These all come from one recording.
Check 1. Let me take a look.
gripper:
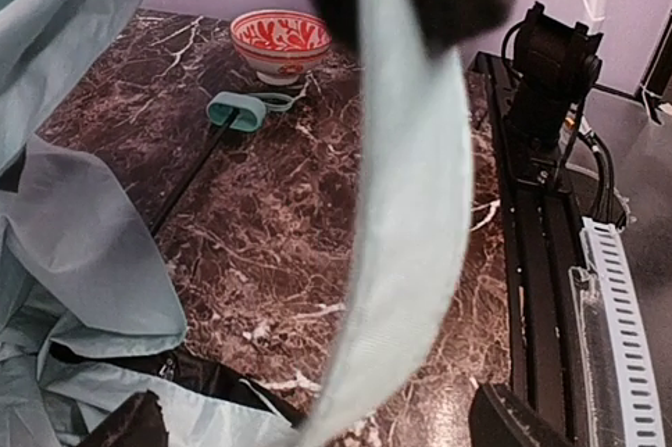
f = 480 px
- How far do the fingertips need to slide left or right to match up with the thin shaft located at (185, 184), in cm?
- left: 10.8 centimeters
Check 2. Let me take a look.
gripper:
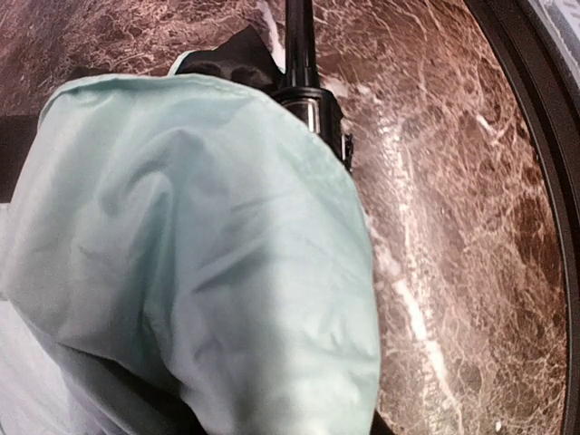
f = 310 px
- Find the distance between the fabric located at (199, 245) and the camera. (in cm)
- 4.9 centimeters
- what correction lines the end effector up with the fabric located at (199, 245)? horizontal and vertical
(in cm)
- left: 1.6 centimeters, up: 6.3 centimeters
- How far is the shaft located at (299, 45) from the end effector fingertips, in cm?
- 10.2 centimeters
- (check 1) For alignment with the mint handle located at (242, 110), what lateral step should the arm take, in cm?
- left: 6.9 centimeters
